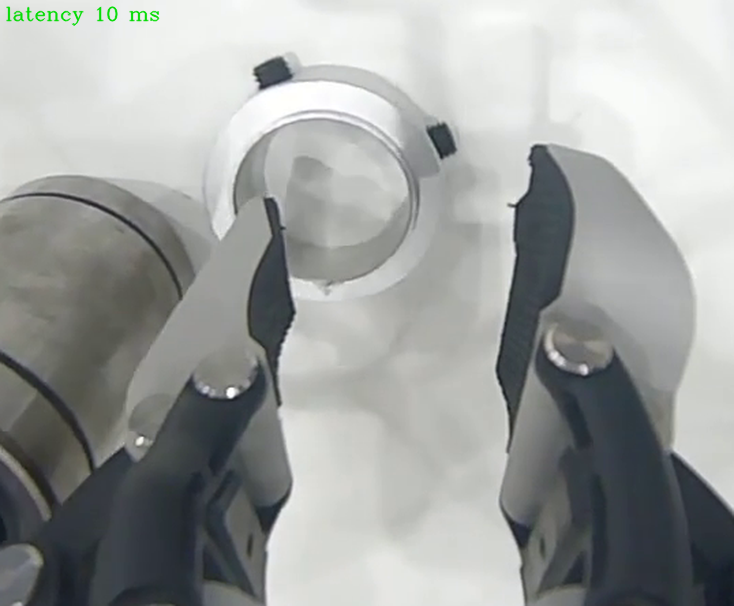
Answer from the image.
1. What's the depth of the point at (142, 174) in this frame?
14.6 cm or so.
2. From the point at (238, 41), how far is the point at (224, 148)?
They're about 2.2 cm apart.
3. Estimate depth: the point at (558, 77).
Roughly 12.5 cm.
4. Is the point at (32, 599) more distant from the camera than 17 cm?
No.
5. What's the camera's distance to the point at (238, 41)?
12.7 cm from the camera.
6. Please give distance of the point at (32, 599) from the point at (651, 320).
Around 7.9 cm, point to point.
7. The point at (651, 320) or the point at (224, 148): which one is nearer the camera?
It's the point at (651, 320).
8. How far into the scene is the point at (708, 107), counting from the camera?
12.6 cm or so.
